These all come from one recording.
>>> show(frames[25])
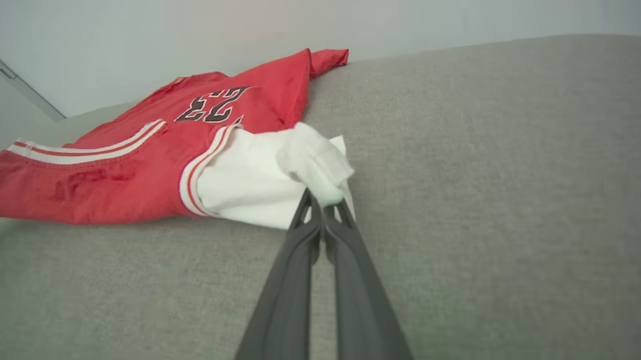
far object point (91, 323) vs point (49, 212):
Point (49, 212).
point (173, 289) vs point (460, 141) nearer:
Point (173, 289).
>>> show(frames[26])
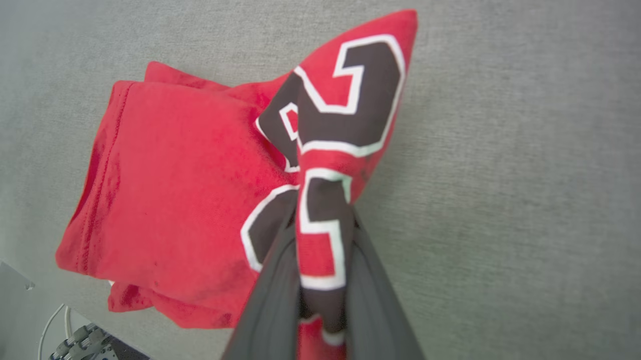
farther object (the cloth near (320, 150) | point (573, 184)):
Point (573, 184).
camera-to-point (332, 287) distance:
62 millimeters.
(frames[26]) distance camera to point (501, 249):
121 millimeters.
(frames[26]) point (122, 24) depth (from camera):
245 millimeters.
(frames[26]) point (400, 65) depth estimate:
69 millimeters.
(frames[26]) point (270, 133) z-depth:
107 millimeters.
